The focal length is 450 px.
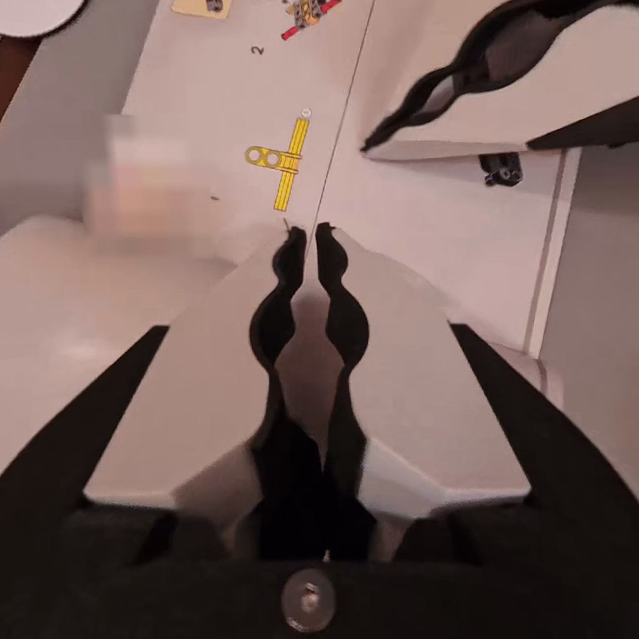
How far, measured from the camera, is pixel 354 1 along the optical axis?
0.618 ft

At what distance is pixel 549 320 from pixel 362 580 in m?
0.153

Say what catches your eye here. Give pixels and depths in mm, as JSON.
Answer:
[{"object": "curled-up page", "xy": [41, 330], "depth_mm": 146}, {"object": "open instruction booklet", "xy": [244, 75], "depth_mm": 189}]

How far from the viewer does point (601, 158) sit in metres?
0.179

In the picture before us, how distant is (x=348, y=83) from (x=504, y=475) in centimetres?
17.1

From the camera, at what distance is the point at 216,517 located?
6.9 cm

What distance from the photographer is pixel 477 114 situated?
0.140 meters

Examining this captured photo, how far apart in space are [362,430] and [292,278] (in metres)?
0.057

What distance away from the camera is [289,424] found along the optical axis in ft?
0.559

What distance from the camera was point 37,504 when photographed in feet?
0.212

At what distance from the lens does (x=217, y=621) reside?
0.050m

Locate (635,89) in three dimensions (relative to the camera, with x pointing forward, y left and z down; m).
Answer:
(0.113, -0.082, -0.060)

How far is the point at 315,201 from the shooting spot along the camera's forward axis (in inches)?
7.18

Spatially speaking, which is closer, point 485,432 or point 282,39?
point 485,432

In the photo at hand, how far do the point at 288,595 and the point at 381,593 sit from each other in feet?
0.034

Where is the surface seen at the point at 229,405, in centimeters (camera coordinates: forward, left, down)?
(7.9, 1.6, 1.5)
